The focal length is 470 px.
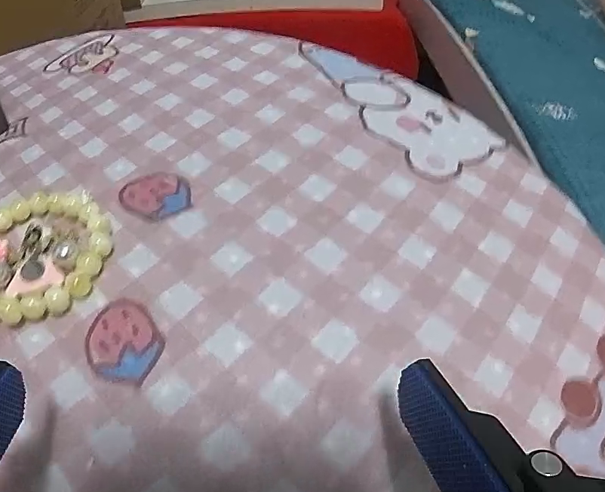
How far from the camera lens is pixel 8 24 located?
0.662 m

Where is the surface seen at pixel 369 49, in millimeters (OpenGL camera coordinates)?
(196, 524, -1178)

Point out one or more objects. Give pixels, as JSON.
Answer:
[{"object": "pale yellow bead bracelet", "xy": [28, 257]}]

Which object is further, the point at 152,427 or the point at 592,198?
the point at 592,198

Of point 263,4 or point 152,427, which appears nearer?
point 152,427

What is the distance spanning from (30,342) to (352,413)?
0.367ft

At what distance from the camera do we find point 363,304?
15.8 centimetres

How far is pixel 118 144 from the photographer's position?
8.20 inches

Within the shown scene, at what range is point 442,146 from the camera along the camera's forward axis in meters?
0.213

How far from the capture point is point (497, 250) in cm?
17.4

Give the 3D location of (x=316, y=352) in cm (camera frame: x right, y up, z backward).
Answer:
(0.5, -3.4, -14.7)

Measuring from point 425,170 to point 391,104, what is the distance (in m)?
0.051

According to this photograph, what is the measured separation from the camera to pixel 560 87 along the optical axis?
0.806 metres

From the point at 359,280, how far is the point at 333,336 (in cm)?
2.4

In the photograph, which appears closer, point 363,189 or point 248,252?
point 248,252

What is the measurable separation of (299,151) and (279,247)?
55 mm

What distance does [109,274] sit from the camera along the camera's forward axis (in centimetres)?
16.2

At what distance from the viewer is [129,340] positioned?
146 millimetres
